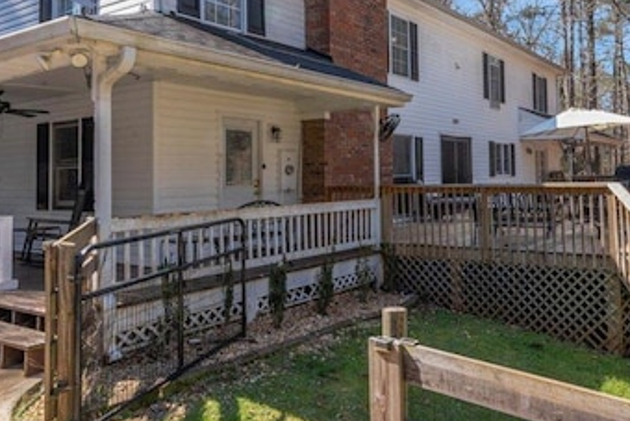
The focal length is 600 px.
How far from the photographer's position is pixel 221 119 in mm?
9583

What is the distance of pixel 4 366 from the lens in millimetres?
6505

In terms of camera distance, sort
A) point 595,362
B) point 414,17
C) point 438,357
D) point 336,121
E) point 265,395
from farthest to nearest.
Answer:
point 414,17, point 336,121, point 595,362, point 265,395, point 438,357

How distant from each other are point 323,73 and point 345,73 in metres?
1.54

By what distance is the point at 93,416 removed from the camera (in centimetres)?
513

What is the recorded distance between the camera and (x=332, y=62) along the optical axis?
1084 centimetres

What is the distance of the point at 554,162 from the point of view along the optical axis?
22.0 metres

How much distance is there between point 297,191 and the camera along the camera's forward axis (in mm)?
10962

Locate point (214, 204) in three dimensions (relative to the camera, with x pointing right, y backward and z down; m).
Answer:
(-1.50, -9.58, -0.12)

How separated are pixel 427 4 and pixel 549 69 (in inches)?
358

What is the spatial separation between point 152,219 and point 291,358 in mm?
2054

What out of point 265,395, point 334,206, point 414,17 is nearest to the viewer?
point 265,395

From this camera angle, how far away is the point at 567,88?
27.9 m

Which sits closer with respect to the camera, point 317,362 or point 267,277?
point 317,362

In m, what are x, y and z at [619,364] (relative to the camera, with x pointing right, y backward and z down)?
(3.76, -7.07, 1.90)

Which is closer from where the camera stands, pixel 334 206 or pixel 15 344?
pixel 15 344

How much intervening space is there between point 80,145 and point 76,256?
5.97m

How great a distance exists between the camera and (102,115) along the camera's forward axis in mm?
6087

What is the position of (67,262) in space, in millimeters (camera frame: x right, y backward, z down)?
(-1771, -4770, 356)

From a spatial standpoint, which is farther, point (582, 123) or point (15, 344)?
point (582, 123)

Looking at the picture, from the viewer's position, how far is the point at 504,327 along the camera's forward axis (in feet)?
26.8

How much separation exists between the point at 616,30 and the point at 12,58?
26582 mm

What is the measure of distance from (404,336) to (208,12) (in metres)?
8.04
